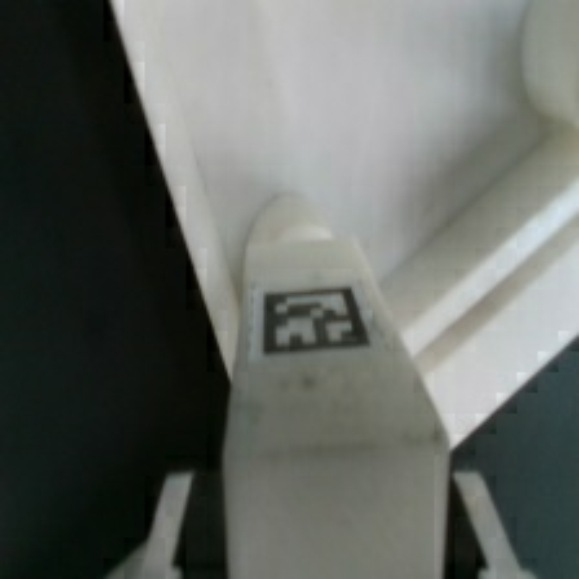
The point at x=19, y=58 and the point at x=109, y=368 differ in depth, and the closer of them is the point at x=19, y=58.
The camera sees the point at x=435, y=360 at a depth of one hundred forty-two millimetres.
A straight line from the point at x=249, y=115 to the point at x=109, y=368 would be seventy-two millimetres long.
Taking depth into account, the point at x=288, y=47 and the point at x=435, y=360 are eighty millimetres apart.
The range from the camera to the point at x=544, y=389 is one hundred ninety-one millimetres.
